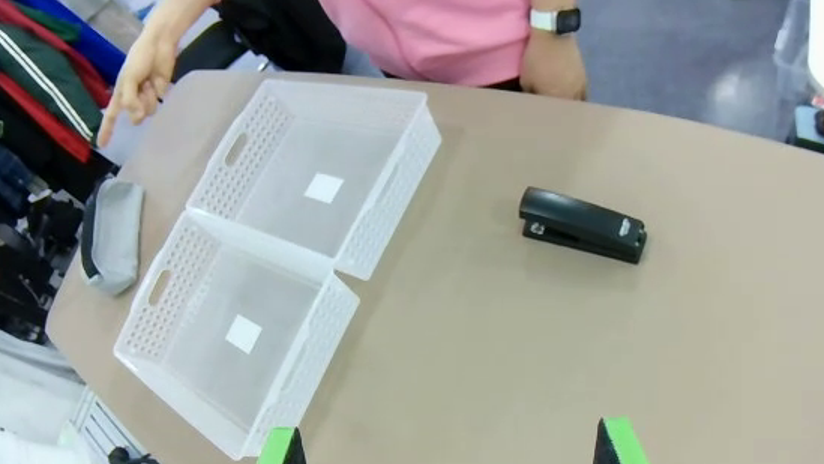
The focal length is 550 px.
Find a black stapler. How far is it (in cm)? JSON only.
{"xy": [556, 218], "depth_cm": 47.7}
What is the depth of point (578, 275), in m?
0.500
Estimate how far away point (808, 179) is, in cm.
43.8
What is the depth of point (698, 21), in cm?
164.3
